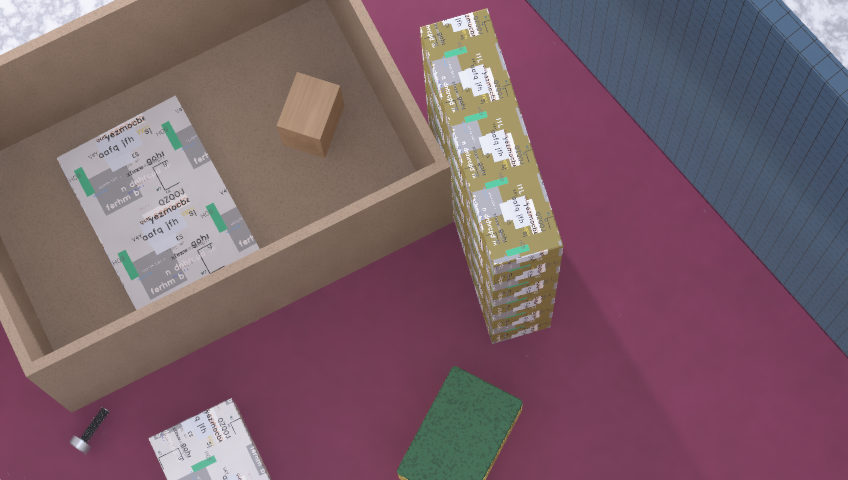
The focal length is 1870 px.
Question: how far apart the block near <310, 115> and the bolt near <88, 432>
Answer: 1.1 feet.

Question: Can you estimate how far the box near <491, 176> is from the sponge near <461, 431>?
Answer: 1.0 feet.

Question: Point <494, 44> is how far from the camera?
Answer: 4.7 feet.

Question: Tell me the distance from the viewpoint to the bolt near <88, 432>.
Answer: 5.4 feet.

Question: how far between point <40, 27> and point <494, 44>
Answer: 4.3 feet.

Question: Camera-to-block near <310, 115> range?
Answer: 5.4 feet.

